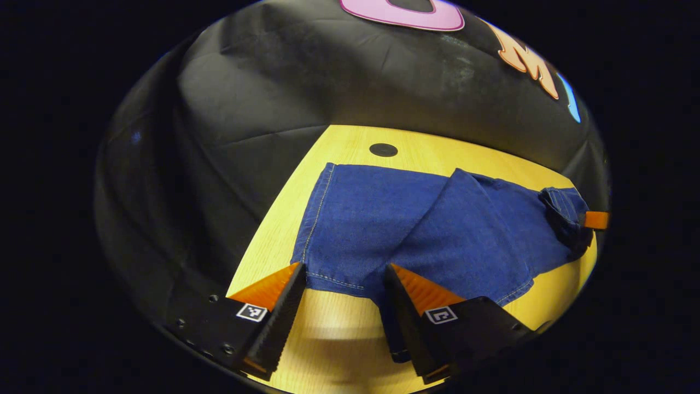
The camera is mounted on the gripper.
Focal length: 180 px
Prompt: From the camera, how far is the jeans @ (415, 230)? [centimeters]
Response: 17.7 centimeters

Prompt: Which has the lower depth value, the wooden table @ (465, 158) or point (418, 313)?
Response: point (418, 313)

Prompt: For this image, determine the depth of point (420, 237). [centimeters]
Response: 16.8 centimeters

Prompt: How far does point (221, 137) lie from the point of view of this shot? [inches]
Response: 15.4 inches

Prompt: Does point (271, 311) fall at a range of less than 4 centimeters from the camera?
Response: no

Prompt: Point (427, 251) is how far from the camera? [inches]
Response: 6.1 inches

